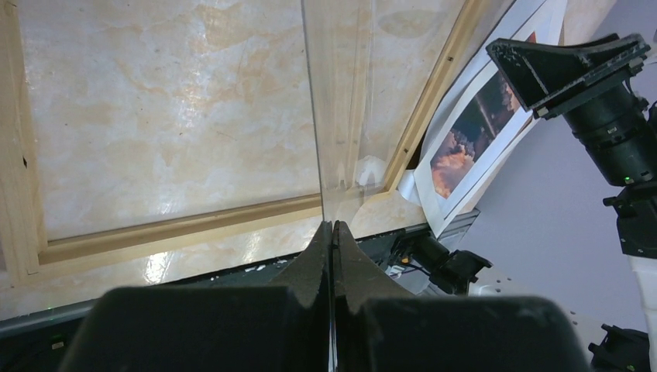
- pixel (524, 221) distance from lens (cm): 87
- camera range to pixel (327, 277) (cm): 9
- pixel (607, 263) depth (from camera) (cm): 75
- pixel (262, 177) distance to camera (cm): 33
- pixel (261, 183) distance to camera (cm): 33
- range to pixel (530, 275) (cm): 86
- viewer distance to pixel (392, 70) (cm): 36
